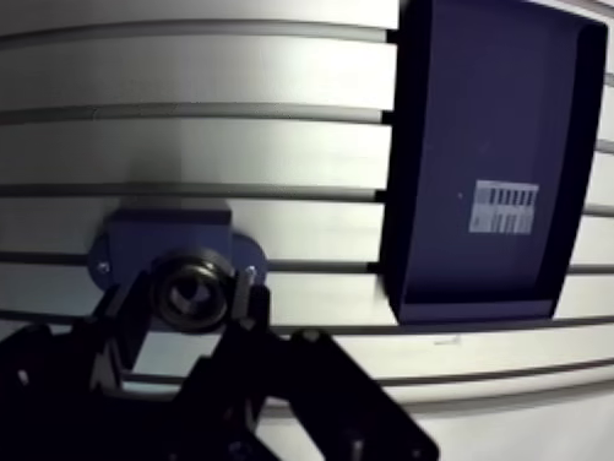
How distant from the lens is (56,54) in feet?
0.79

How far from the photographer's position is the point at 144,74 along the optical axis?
0.25 meters

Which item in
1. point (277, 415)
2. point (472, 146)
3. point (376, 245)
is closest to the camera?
point (472, 146)

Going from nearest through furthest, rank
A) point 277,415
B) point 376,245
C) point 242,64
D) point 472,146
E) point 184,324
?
point 184,324, point 242,64, point 472,146, point 376,245, point 277,415

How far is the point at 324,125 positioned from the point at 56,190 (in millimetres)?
179

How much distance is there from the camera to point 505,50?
0.26 metres

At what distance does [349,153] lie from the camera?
28.3 cm

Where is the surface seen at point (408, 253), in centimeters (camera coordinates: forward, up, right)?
(27.8, -1.3, 6.1)

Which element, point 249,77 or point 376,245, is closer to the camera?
point 249,77

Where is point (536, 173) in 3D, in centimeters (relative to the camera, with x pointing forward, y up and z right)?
(29.1, 3.9, 15.6)

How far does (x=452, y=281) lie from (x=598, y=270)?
146 mm

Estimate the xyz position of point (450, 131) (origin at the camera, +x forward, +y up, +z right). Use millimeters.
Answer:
(277, 61, 89)

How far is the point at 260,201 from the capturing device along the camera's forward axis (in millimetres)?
290

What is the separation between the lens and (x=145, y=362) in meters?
0.33

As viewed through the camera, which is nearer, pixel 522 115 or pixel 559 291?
pixel 522 115

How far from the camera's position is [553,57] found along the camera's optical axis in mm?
263

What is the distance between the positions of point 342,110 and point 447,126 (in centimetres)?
6.6

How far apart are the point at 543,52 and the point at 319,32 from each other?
147 mm

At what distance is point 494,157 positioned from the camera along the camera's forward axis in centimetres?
28.6

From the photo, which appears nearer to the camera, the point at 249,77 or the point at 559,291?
the point at 249,77

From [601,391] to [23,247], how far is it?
52.1cm

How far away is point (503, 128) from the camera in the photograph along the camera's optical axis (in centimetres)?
27.9

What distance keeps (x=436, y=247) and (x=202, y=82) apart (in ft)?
0.59
